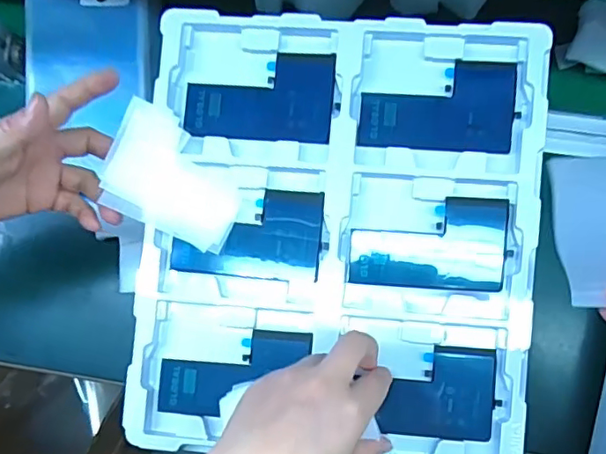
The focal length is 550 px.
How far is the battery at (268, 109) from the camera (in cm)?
40.3
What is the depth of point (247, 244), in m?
0.40
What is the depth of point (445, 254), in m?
0.39
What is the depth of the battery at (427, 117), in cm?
39.4
